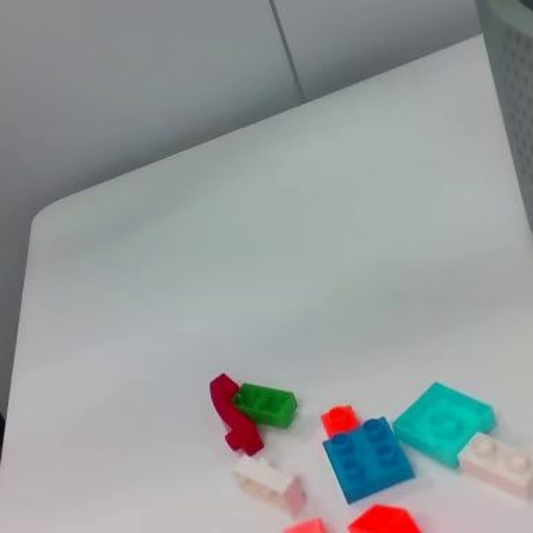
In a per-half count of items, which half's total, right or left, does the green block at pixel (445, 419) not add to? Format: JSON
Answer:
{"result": "left"}
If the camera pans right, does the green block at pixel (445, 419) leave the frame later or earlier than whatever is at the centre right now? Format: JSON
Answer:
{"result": "later"}
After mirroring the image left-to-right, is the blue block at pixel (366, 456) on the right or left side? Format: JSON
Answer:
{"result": "left"}
